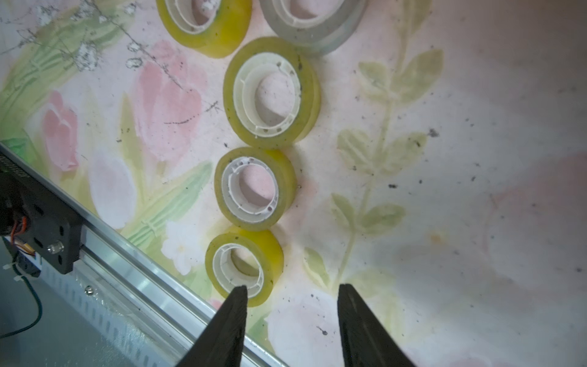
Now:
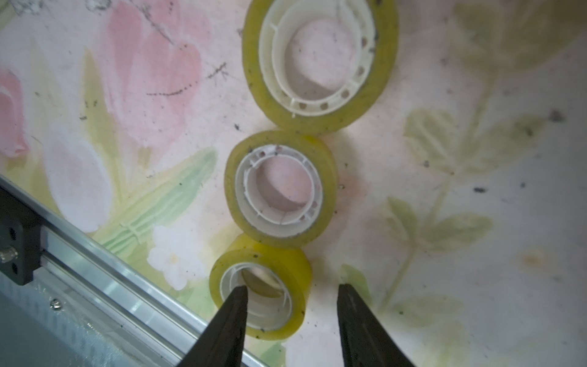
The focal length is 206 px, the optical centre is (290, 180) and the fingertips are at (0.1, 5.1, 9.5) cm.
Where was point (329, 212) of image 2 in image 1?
[285, 202]
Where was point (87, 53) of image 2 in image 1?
[125, 96]
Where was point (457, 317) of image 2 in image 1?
[392, 288]
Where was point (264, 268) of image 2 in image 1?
[243, 248]
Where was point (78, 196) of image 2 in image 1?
[111, 199]
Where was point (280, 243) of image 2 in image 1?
[253, 226]
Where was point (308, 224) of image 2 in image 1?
[272, 211]
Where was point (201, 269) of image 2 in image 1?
[201, 256]
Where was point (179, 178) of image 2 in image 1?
[186, 184]
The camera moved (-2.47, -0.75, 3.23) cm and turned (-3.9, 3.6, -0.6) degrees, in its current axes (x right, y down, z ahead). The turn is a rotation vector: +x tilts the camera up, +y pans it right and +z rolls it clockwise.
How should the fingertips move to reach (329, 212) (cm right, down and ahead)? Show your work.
Match in image 1: (285, 202)
Lens distortion: small
Corrected for the turn = (285, 202) rotated by (3.9, -3.6, 0.6) degrees = (272, 188)
Shift in x = 272 − 329 = -57 px
Pixels from centre = 272 − 290 = -18 px
Depth = (focal length × move right − pixels from centre × move ahead) / shift = (206 × (-2.47) − (-18) × 3.23) / (-57) = (-508.82 − (-58.14)) / (-57) = -450.68 / (-57) = 7.9 cm
Right of the camera = (x − centre x) × depth / focal length = (329 − 290) × 7.9 / 206 = 1.5 cm
Down from the camera = (y − centre y) × depth / focal length = (212 − 180) × 7.9 / 206 = 1.2 cm
Offset = (right, down, depth) − fingertips = (1.5, 1.2, 7.9) − (0.1, 5.1, 9.5) = (1.4, -3.9, -1.6) cm
Would closing now pinch that exact spot? no
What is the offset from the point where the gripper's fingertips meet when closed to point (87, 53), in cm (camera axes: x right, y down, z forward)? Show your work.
Match in image 1: (125, 96)
Lens distortion: small
Corrected for the turn = (125, 96) rotated by (3.9, -3.6, 0.6) degrees = (98, 72)
Shift in y = 72 − 53 = 19 px
Pixels from centre = 72 − 180 = -108 px
Depth = (focal length × move down − pixels from centre × move ahead) / shift = (206 × (-0.75) − (-108) × 3.23) / 19 = (-154.5 − (-348.84)) / 19 = 194.34 / 19 = 10.2 cm
Right of the camera ≈ -10.1 cm
Down from the camera ≈ -5.9 cm
Offset = (right, down, depth) − fingertips = (-10.1, -5.9, 10.2) − (0.1, 5.1, 9.5) = (-10.2, -11.0, 0.7) cm
Would closing now pinch that exact spot? no
